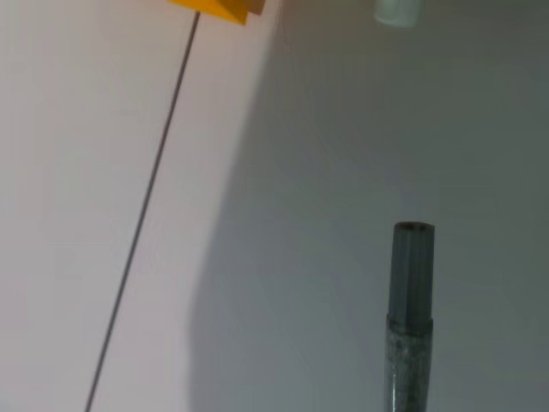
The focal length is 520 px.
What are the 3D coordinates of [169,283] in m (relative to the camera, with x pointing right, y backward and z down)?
(-0.071, -0.376, 0.054)

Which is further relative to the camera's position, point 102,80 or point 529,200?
point 102,80

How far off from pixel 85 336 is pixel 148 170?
13.9 centimetres

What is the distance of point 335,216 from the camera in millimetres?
334

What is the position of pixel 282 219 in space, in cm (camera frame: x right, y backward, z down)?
(0.9, -34.6, 0.8)

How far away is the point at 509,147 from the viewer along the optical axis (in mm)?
300

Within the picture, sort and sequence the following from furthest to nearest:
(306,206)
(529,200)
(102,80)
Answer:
(102,80), (306,206), (529,200)

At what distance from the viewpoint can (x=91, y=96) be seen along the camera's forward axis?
39.2 cm

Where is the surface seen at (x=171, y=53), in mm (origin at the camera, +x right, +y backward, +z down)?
(-67, -368, -108)

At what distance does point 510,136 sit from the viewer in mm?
300

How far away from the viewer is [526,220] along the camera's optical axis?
0.979ft

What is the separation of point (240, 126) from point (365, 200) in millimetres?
98

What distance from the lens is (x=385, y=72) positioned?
321 mm

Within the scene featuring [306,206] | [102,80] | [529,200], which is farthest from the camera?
[102,80]

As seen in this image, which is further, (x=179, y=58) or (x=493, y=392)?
(x=179, y=58)

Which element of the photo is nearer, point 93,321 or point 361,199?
point 361,199

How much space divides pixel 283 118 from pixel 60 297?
0.22m

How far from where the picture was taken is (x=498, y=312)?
305 mm

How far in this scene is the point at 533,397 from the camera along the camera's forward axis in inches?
11.82

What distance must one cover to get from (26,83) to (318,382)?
1.028ft

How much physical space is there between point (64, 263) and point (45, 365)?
84mm

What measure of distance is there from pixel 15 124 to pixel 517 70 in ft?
1.18

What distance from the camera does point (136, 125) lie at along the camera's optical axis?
0.38m
